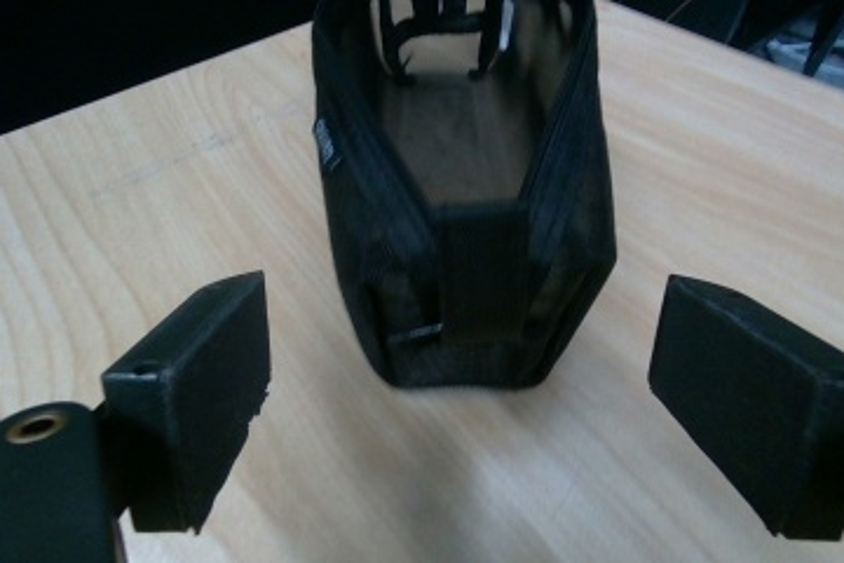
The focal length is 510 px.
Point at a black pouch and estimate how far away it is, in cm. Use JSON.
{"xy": [460, 123], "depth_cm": 25.2}
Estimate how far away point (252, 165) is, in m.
0.24
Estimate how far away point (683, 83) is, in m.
0.28
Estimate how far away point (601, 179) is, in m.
0.13
